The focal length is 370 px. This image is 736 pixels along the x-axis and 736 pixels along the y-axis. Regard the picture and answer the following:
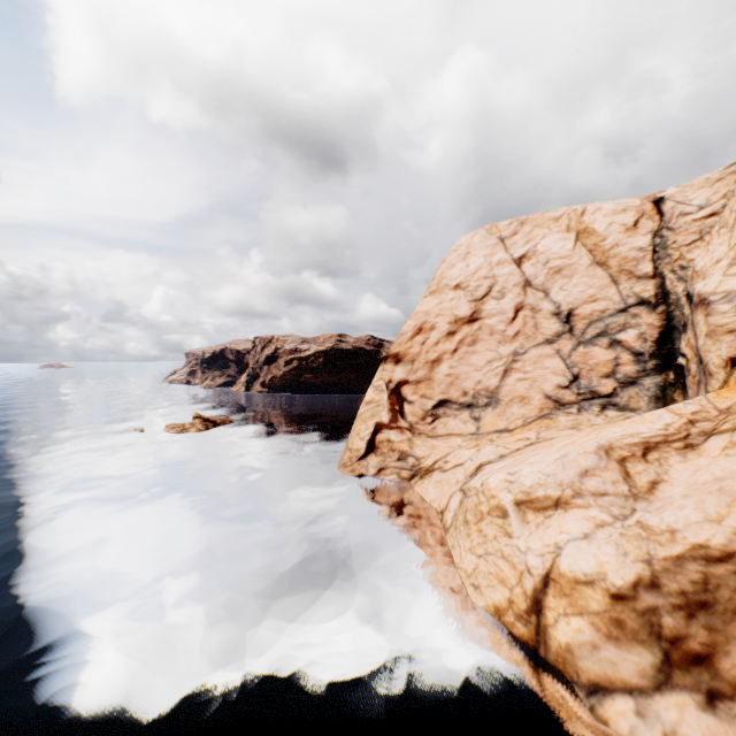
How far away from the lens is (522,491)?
17.9 m

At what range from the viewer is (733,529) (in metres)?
11.9

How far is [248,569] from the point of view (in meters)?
19.0

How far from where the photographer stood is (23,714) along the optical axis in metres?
11.5

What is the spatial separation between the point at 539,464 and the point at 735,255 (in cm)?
1789

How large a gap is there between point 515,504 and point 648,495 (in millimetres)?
5266

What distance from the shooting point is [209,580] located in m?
18.2

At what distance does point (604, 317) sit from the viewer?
3384cm

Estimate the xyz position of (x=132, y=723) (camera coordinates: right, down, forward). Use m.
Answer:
(-7.13, 10.79, 11.16)

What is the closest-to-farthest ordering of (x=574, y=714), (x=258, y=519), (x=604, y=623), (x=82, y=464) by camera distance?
(x=574, y=714)
(x=604, y=623)
(x=258, y=519)
(x=82, y=464)

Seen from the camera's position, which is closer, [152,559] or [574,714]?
[574,714]

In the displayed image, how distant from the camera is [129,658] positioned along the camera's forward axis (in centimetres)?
1356

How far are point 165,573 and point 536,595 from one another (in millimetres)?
17537

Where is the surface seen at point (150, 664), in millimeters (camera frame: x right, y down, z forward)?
(-7879, 10706, 13305)

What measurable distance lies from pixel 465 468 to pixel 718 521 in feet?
52.0

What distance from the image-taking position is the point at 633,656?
38.8ft

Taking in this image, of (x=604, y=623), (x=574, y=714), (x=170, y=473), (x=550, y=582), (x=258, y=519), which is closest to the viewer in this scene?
(x=574, y=714)

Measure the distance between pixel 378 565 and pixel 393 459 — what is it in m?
14.6

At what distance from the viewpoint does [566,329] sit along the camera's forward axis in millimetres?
36000

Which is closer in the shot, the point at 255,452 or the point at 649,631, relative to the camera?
the point at 649,631

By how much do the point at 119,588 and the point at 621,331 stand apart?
131ft

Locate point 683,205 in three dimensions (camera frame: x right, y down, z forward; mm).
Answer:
(26941, -13887, 31406)

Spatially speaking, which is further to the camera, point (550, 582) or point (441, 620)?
point (441, 620)
